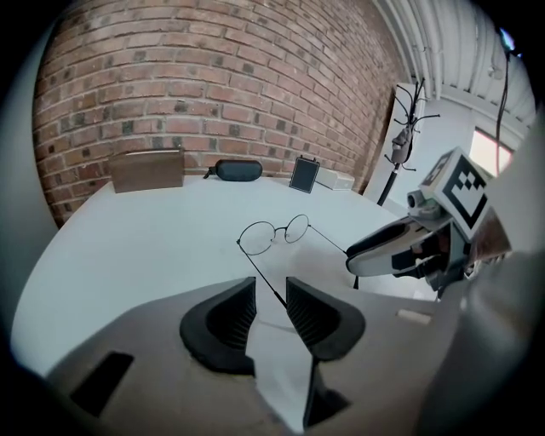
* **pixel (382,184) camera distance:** 1002 mm
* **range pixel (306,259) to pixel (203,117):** 502 mm
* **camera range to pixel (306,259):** 201 mm
